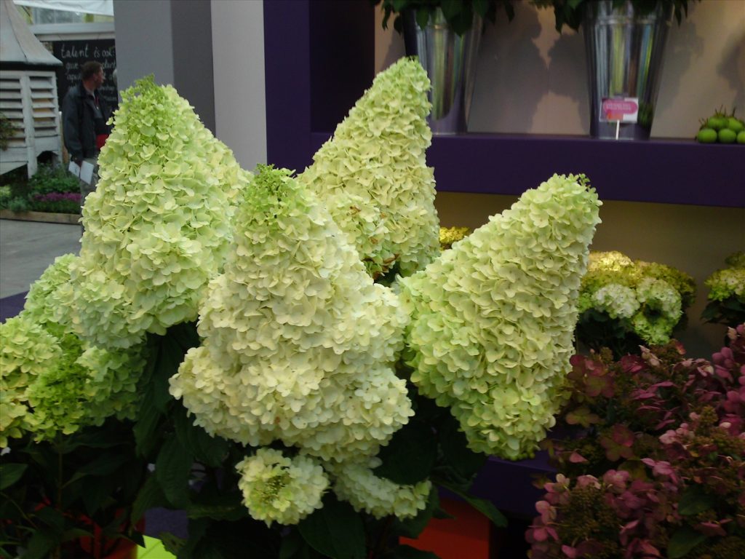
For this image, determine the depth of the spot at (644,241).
263.9 cm
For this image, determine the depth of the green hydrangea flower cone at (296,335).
134.9 cm
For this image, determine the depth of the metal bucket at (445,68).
245.4 cm
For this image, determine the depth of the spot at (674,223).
260.0 cm
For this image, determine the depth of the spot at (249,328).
135.7 cm
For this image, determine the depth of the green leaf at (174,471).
144.4 cm
